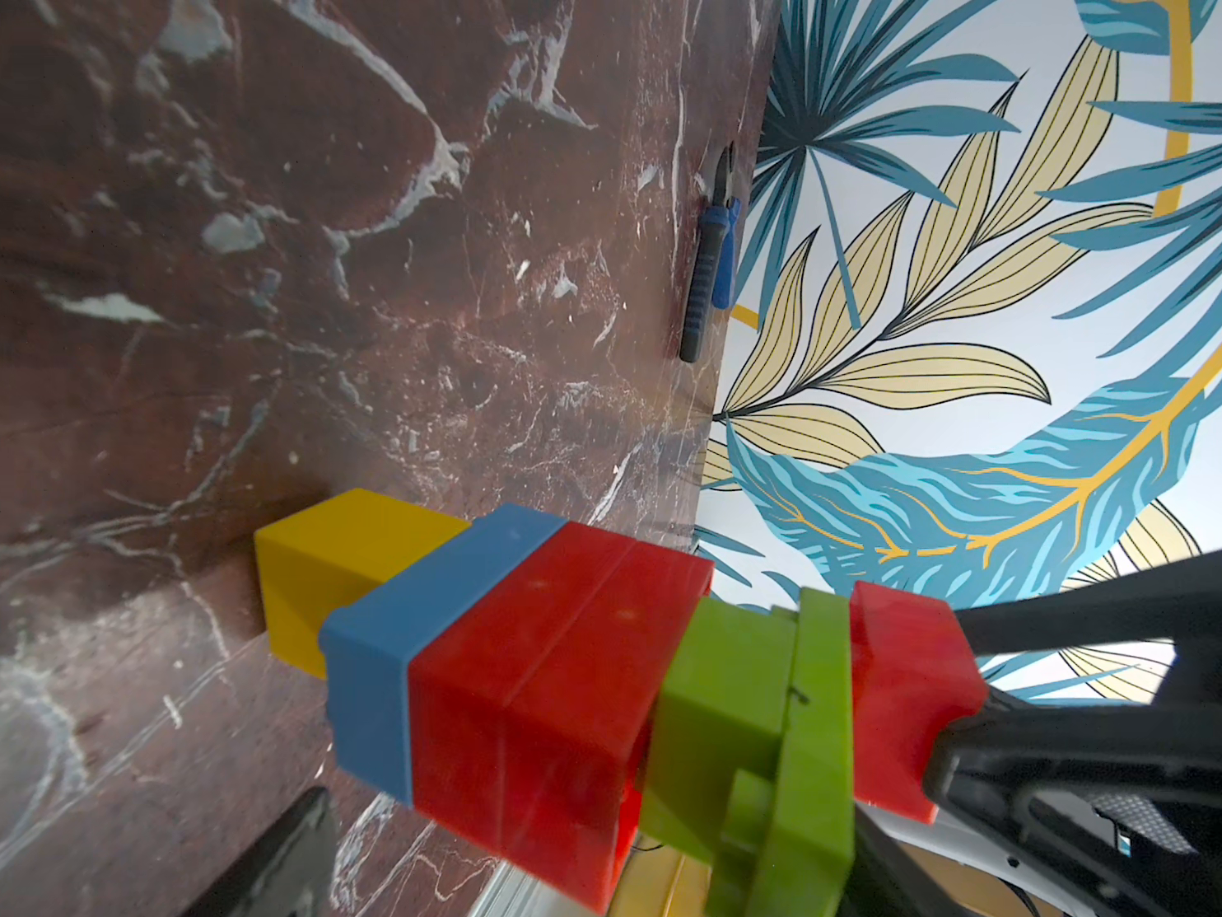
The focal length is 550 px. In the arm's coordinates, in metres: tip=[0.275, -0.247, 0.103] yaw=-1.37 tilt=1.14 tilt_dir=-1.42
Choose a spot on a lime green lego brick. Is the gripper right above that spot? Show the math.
Lime green lego brick: pixel (724, 691)
Spot straight below the gripper: (214, 642)
Offset right in the picture ≈ 0.017 m
Offset up in the picture ≈ 0.019 m, after correcting for the viewing angle (in raw pixels, the point is below the landing spot)
Picture right, in the arm's axes = (cos(yaw), sin(yaw)) = (cos(-1.37), sin(-1.37)) = (0.199, -0.980)
Picture up, in the arm's axes = (-sin(yaw), cos(yaw)) = (0.980, 0.199)
Move = offset right * picture right + offset up * picture up = 0.017 * (0.199, -0.980) + 0.019 * (0.980, 0.199) = (0.022, -0.013) m
Target = tip + move = (0.275, -0.247) + (0.022, -0.013) = (0.297, -0.260) m
Length of the move = sqrt(0.022^2 + (-0.013)^2) = 0.026 m
Lined up (within 0.02 m)? 0.026 >= 0.02, so no
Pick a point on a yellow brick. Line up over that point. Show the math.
Yellow brick: pixel (333, 550)
Spot straight below the gripper: (214, 642)
Offset right in the picture ≈ 0.018 m
Offset up in the picture ≈ 0.020 m
Picture right, in the arm's axes = (cos(yaw), sin(yaw)) = (cos(-1.37), sin(-1.37)) = (0.199, -0.980)
Picture up, in the arm's axes = (-sin(yaw), cos(yaw)) = (0.980, 0.199)
Move = offset right * picture right + offset up * picture up = 0.018 * (0.199, -0.980) + 0.020 * (0.980, 0.199) = (0.023, -0.014) m
Target = tip + move = (0.275, -0.247) + (0.023, -0.014) = (0.298, -0.261) m
Length of the move = sqrt(0.023^2 + (-0.014)^2) = 0.027 m
Lined up before moving (within 0.02 m)? 0.027 >= 0.02, so no
